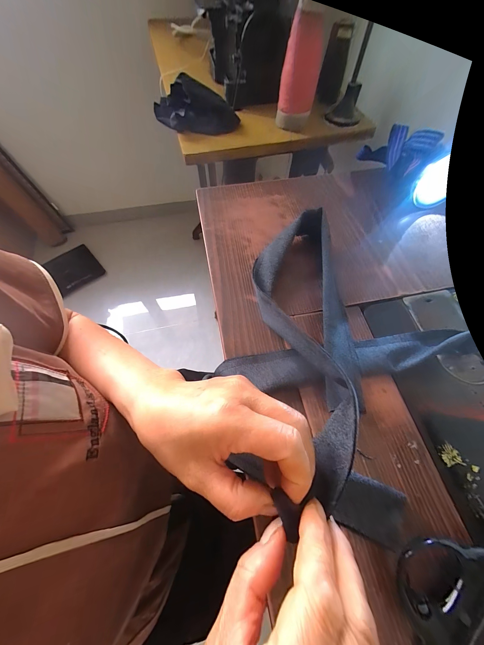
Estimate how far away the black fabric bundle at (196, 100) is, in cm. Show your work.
Edge pixels: (170, 85), (237, 128)
Actual size ≈ 15.6 cm
Size in pixels = √((237 - 170)² + (128 - 85)²) = 80 px
Focal length ≈ 230 px
Distance = focal length × actual size / size in pixels = 230 × 15.6 / 80 = 44.9 cm
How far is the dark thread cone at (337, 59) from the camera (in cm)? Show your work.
Edge pixels: (344, 21), (325, 105)
Actual size ≈ 17.2 cm
Size in pixels = √((344 - 325)² + (105 - 21)²) = 86 px
Distance = focal length × actual size / size in pixels = 230 × 17.2 / 86 = 46.0 cm
